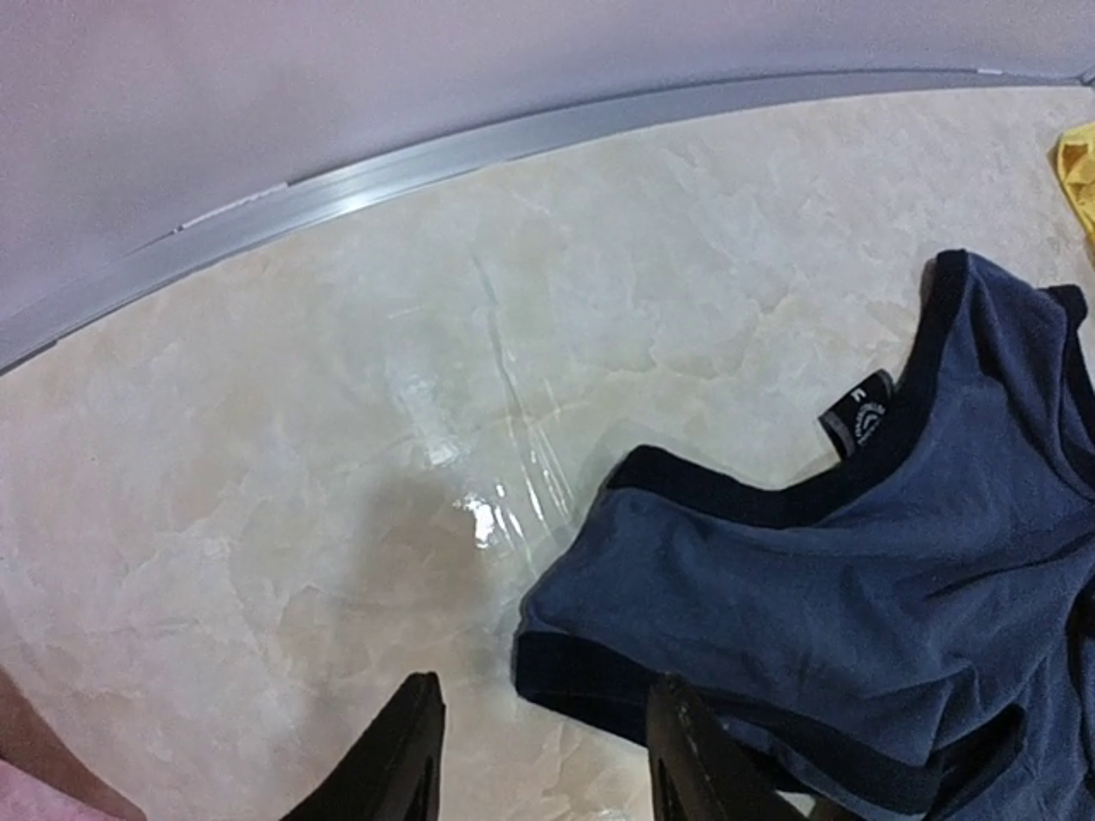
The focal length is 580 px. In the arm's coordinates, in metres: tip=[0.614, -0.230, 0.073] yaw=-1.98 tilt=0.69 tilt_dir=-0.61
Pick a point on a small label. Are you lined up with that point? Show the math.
Small label: at (849, 423)
Going straight down, the gripper lands at: (503, 636)
Offset right in the image ~ 0.125 m
Offset up in the image ~ 0.067 m
Image right, in the arm's axes = (cos(yaw), sin(yaw)) = (cos(-1.98), sin(-1.98)) = (-0.398, -0.917)
Image up, in the arm's axes = (-sin(yaw), cos(yaw)) = (0.917, -0.398)
Move = offset right * image right + offset up * image up = 0.125 * (-0.398, -0.917) + 0.067 * (0.917, -0.398) = (0.012, -0.141) m
New position = tip + move = (0.614, -0.230) + (0.012, -0.141) = (0.626, -0.371) m
Length of the move = sqrt(0.012**2 + (-0.141)**2) = 0.142 m
Lined up (within 0.02 m)? 0.142 >= 0.02, so no
